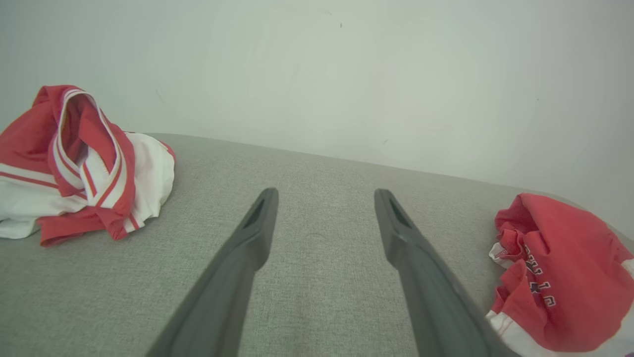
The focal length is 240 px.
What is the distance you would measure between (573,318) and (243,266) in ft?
0.945

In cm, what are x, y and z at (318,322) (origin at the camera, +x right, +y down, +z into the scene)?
(0.1, 10.8, 19.3)

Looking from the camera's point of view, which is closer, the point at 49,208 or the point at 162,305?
the point at 162,305

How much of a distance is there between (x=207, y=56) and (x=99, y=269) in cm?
51.1

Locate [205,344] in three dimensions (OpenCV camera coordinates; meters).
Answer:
(-0.025, 0.035, 0.052)

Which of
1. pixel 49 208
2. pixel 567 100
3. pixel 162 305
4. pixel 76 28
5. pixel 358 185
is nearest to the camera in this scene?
pixel 162 305

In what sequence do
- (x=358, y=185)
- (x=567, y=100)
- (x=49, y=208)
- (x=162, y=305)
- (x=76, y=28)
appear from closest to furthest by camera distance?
(x=162, y=305) → (x=49, y=208) → (x=358, y=185) → (x=76, y=28) → (x=567, y=100)

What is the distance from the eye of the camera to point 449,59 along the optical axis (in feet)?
1.862

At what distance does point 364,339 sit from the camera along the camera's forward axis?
0.615 feet

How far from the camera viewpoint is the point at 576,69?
0.589 meters

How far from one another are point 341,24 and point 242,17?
21.6cm

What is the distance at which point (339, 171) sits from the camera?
16.20 inches

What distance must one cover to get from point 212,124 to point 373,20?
0.455 metres

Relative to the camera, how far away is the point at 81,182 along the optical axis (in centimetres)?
21.4

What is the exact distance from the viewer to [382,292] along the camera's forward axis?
223 mm

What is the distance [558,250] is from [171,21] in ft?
2.471

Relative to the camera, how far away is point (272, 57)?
1.797ft

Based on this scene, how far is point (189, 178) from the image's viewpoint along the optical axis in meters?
0.321

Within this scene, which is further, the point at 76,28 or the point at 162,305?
the point at 76,28

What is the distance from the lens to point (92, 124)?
21.5 centimetres

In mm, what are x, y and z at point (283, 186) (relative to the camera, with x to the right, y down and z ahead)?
(-47, -4, 337)

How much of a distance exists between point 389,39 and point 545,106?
487mm

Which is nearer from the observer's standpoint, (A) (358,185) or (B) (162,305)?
(B) (162,305)
